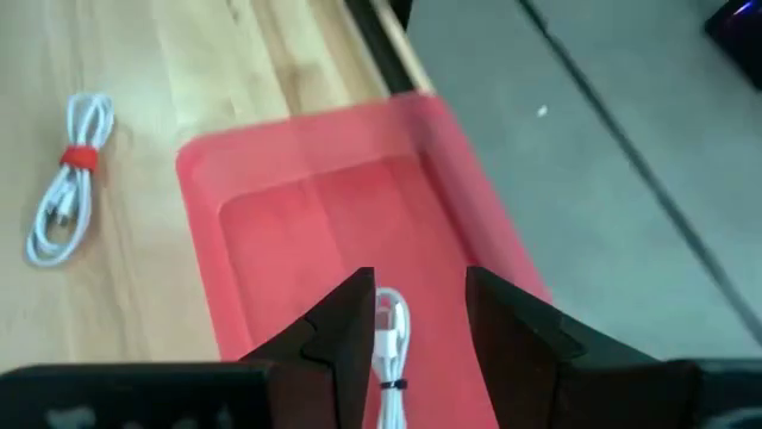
Which way should I jog the tool to line it up with the pink tray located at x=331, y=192, left or right?
left

Would moving the gripper 13 inches in its pointing direction leave it still before the pink tray? True or false?
false

